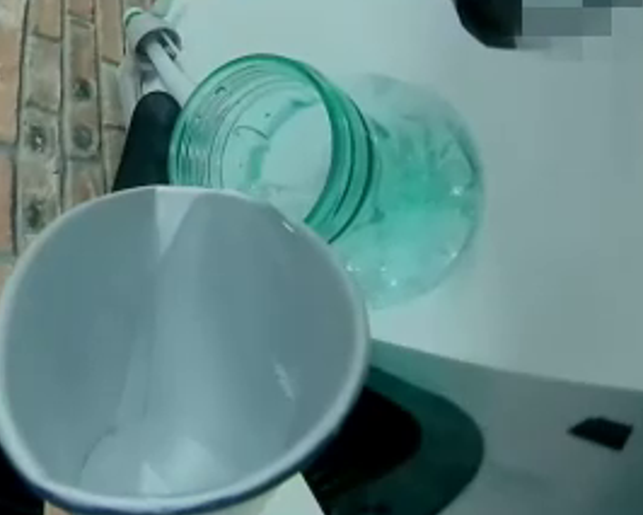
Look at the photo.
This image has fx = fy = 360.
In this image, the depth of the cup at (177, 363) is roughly 102 mm.
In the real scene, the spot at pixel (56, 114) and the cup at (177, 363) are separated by 387 mm, point to point.
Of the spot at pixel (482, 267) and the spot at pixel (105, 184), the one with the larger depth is the spot at pixel (105, 184).
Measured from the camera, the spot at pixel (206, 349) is 105 mm away.
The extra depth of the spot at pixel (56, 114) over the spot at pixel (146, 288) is 222 mm.
